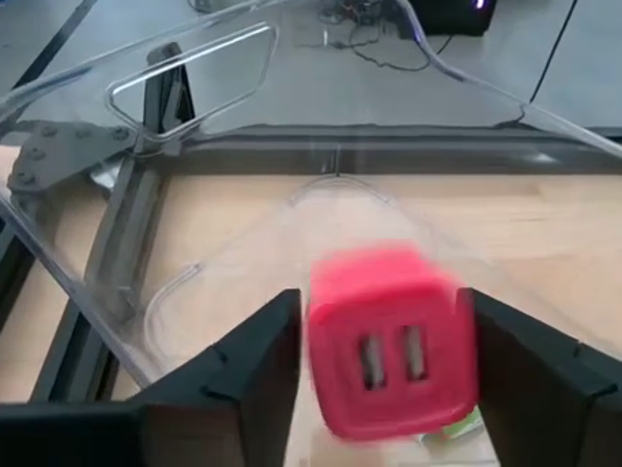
Is it the black frame rail seen at 101,262 or the red cube seen at 394,338 that's closer to the gripper fingers?
A) the red cube
B) the black frame rail
Answer: A
